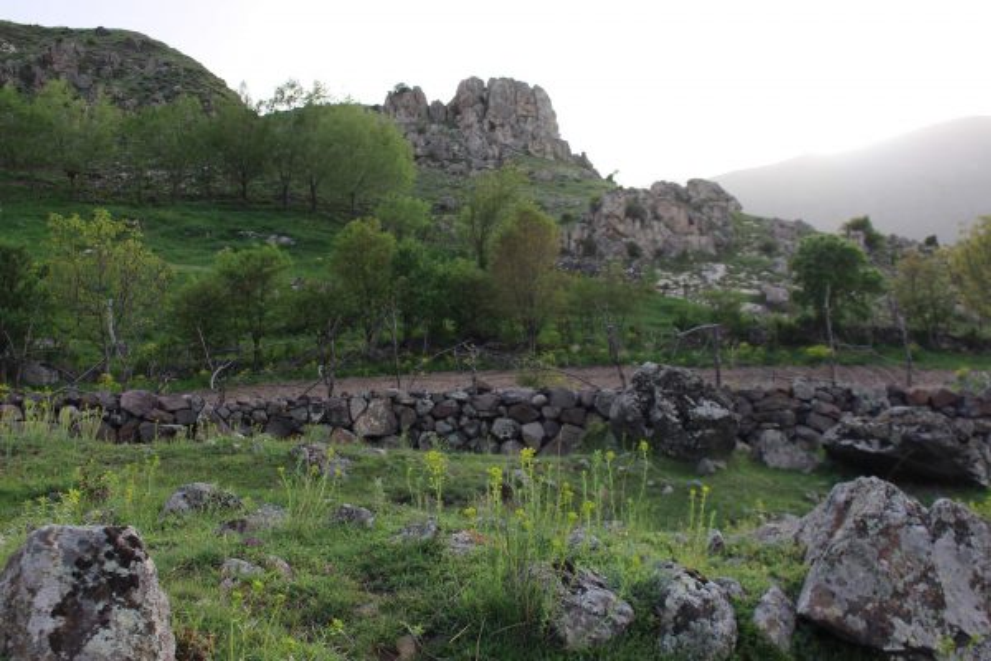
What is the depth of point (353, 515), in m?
6.717
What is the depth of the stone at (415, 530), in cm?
598.4
